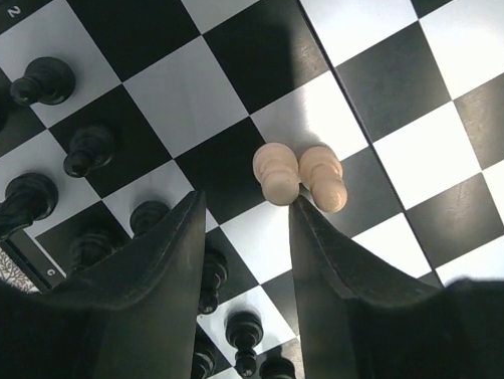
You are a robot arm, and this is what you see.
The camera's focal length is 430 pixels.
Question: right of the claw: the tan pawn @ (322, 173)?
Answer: yes

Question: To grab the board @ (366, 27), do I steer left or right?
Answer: right

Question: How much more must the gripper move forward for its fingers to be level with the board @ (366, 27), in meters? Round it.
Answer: 0.04 m

